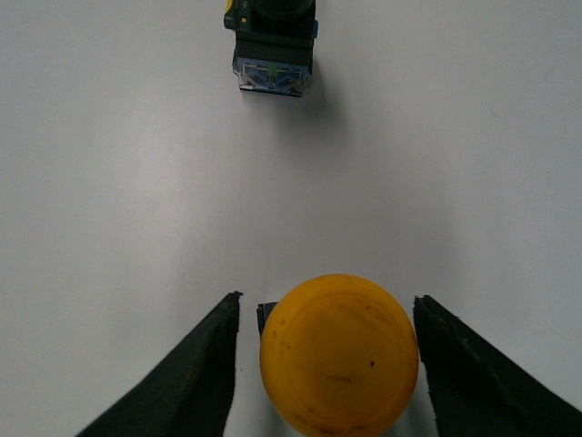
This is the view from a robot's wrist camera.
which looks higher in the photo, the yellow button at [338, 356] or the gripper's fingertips the gripper's fingertips
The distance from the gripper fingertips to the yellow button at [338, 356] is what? 21mm
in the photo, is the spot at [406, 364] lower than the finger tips yes
